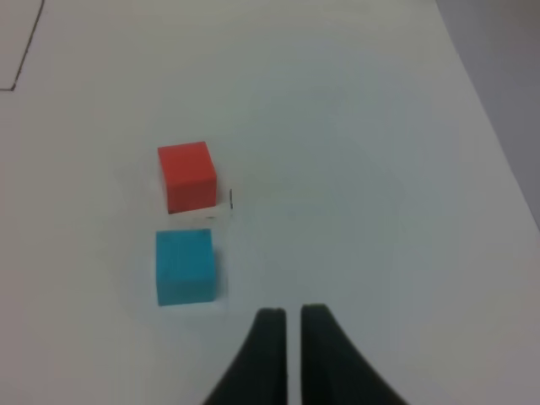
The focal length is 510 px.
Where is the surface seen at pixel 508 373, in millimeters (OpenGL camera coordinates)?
(173, -124, -380)

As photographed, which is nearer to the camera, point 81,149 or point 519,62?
point 81,149

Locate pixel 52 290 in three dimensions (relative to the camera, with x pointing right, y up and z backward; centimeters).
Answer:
(-15.7, -6.3, -37.1)

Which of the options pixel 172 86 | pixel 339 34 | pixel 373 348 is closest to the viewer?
pixel 373 348

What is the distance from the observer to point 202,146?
1.397ft

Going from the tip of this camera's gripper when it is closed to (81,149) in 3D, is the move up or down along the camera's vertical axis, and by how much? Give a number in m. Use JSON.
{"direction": "up", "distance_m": 0.077}

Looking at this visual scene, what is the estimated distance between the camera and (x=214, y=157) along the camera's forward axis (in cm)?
47.2

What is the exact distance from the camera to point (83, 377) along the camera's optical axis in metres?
0.34

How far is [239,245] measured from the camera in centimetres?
41.7

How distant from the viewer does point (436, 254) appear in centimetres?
43.8

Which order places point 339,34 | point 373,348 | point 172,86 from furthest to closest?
1. point 339,34
2. point 172,86
3. point 373,348

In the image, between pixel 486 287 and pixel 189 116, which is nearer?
pixel 486 287

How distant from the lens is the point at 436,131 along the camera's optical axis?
0.53 metres

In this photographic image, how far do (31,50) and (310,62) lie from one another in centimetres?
29.2

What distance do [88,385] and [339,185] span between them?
26.3 cm

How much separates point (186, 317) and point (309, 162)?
19.1cm

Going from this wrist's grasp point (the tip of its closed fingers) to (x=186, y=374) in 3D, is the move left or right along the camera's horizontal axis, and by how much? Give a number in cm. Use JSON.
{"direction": "left", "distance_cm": 6.0}

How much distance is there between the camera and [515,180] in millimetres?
506

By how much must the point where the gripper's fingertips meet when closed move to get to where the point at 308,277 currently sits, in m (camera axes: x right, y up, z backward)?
(0.026, -0.029, -0.287)

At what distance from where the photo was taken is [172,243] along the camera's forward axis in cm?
36.8

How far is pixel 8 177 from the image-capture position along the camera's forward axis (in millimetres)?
427

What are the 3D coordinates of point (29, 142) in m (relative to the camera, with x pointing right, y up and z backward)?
(-0.211, 0.054, -0.453)

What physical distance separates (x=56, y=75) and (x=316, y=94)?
0.857ft

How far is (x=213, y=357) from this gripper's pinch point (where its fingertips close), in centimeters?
25.3

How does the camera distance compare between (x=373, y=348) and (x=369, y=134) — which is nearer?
(x=373, y=348)

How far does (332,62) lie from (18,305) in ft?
1.32

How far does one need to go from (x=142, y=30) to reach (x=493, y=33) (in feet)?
1.26
